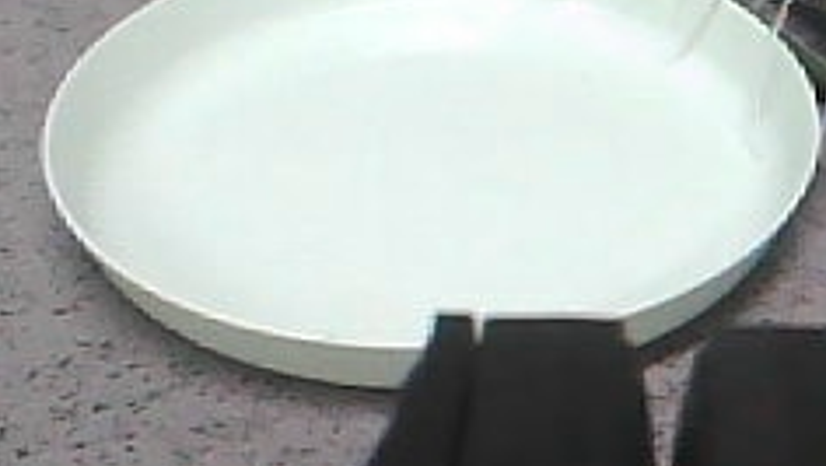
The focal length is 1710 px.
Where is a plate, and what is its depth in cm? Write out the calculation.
Pixel: (351, 141)
Endpoints: (59, 216), (811, 85)
Apparent span = √((811 - 59)² + (216 - 85)²) = 763 px
Real span ≈ 18.0 cm
Depth = focal length × real span / apparent span = 1710 × 18.0 / 763 = 40.3 cm
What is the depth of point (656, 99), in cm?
45.5
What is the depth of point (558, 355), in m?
0.108
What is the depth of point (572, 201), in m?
0.414
